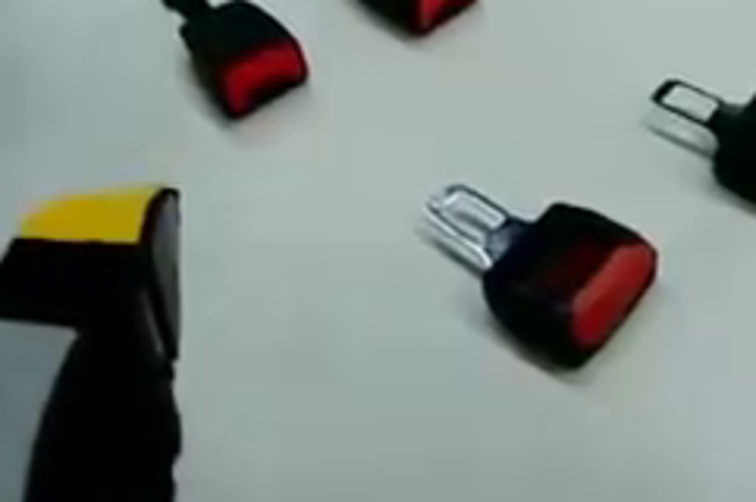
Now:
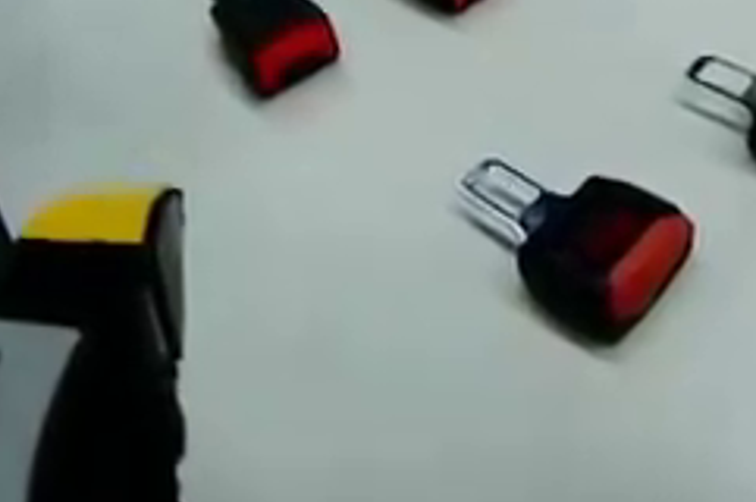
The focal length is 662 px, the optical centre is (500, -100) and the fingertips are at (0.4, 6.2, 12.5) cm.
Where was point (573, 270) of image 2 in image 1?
[537, 297]
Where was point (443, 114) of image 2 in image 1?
[410, 137]
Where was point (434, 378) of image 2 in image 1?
[402, 400]
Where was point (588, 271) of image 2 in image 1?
[551, 298]
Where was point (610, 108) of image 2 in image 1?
[574, 132]
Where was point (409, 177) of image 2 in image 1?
[376, 200]
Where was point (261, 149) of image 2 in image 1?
[231, 169]
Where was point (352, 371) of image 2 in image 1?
[322, 392]
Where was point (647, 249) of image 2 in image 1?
[610, 277]
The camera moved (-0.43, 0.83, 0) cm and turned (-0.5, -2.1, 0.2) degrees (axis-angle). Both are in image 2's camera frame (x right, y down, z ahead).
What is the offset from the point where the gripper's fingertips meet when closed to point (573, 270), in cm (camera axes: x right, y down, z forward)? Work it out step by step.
Match in image 1: (537, 297)
Lens distortion: too large to triangulate
Depth: about 19.0 cm
Right of the camera: about 2.4 cm
Down from the camera: about 12.0 cm
From the fingertips = (right, down, depth) - fingertips = (2.4, 12.0, 19.0) - (0.4, 6.2, 12.5) = (2.0, 5.8, 6.5) cm
Between the fingers? no
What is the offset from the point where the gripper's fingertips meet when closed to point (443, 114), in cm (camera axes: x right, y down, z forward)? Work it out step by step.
Match in image 1: (410, 137)
Lens distortion: too large to triangulate
Depth: about 29.2 cm
Right of the camera: about -2.6 cm
Down from the camera: about 9.9 cm
From the fingertips = (right, down, depth) - fingertips = (-2.6, 9.9, 29.2) - (0.4, 6.2, 12.5) = (-3.0, 3.7, 16.7) cm
Between the fingers? no
